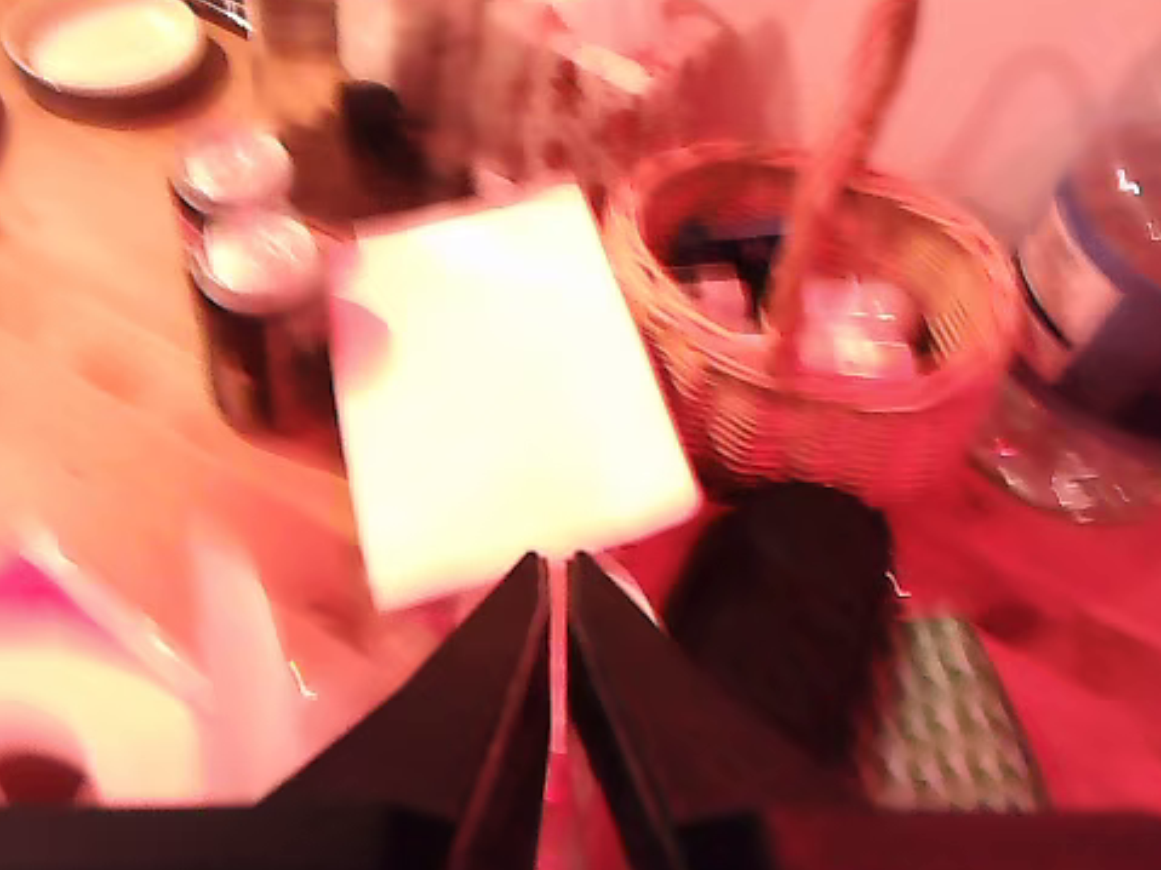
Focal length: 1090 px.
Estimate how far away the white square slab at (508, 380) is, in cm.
53.5
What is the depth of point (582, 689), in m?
0.107
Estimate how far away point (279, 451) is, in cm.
58.6
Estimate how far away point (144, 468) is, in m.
0.569
